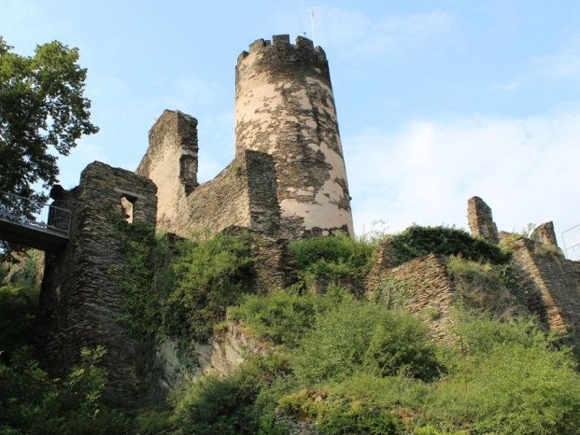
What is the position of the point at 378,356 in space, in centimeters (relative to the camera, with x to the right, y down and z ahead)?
(127, 199, 1160)

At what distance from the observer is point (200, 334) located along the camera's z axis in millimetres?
14291

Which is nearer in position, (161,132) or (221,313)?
(221,313)

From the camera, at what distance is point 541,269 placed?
16.7 meters

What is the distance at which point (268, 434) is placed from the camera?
403 inches

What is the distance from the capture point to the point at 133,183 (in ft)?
57.8

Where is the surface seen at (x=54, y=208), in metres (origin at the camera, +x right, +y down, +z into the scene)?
(-5.12, -0.19, 17.16)

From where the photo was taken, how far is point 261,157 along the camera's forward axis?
1840cm

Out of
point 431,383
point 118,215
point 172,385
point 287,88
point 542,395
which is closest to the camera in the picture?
point 542,395

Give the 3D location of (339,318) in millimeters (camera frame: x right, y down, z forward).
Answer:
(758, 1557, 12398)

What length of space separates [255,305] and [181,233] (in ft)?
23.3

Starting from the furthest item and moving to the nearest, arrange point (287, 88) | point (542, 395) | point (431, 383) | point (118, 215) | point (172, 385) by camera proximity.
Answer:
point (287, 88)
point (118, 215)
point (172, 385)
point (431, 383)
point (542, 395)

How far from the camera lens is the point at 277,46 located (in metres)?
22.4

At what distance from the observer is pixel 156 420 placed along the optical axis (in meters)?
12.5

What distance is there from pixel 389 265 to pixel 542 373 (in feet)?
18.7

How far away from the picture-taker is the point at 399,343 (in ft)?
38.4

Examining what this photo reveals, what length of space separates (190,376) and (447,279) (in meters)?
4.73

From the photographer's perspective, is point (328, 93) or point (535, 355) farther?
point (328, 93)

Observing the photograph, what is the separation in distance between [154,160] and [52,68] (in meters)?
6.59

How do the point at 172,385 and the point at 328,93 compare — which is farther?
the point at 328,93

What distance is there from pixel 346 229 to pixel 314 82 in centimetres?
462

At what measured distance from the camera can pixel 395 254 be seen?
15268mm

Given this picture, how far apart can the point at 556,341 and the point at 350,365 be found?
17.7 ft
